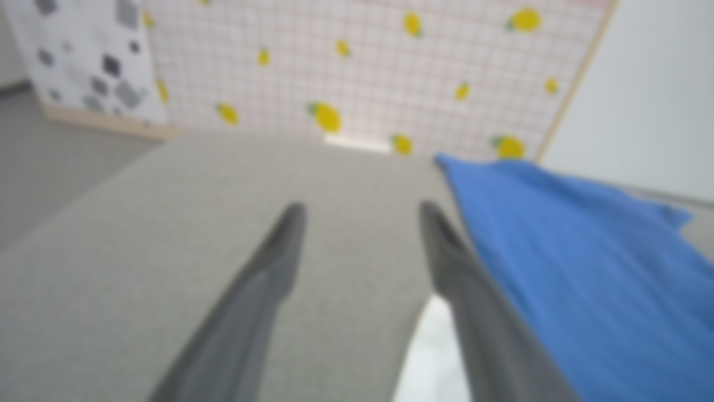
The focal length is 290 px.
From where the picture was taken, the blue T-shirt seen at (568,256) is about 10.9 inches away.
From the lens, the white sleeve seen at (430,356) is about 7.4 inches away.
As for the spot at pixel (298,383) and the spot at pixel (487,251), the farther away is the spot at pixel (487,251).
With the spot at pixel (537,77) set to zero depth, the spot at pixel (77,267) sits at -21.9 inches.
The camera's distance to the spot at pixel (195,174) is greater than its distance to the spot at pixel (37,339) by 6.2 inches.
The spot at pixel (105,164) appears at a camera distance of 35.5 inches.
